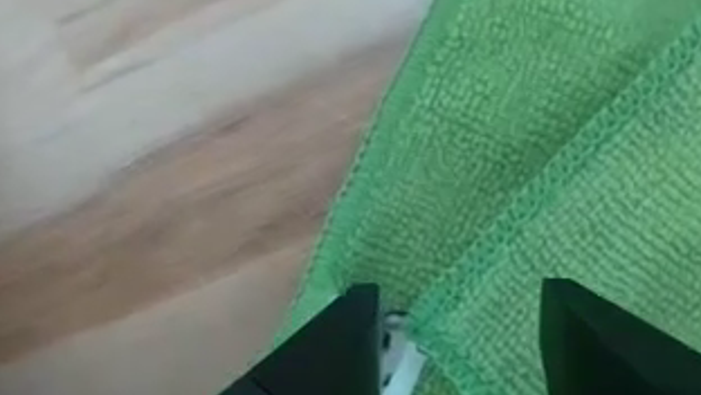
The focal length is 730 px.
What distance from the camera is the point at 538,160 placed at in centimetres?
13.3

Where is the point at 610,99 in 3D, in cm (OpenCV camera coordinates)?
(4.7, -1.8, 12.9)

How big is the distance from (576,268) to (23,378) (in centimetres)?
11.6

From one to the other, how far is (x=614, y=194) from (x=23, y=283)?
0.121 meters

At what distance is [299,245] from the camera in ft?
0.474

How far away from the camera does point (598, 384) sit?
0.265 feet

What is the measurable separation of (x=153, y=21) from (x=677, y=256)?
0.359ft

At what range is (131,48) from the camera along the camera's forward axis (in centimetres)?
14.8

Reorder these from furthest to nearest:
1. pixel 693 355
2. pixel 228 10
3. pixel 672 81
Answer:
pixel 228 10, pixel 672 81, pixel 693 355

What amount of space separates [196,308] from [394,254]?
0.043 meters

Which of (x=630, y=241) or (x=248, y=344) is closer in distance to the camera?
(x=630, y=241)

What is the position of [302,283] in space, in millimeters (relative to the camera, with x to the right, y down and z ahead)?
(-9, 17, 144)

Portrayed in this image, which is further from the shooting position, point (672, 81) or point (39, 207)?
point (39, 207)

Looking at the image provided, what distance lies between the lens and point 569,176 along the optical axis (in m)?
0.128

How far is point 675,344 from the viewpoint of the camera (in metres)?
0.080

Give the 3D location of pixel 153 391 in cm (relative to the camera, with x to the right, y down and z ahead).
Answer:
(-4.0, 4.0, 15.3)

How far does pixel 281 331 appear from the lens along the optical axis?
145 mm

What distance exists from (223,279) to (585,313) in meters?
0.080

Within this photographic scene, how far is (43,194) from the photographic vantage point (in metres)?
0.154

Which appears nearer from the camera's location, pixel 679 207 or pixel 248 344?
pixel 679 207

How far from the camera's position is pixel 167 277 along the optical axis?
0.150 metres

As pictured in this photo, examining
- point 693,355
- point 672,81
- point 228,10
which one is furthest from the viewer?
point 228,10
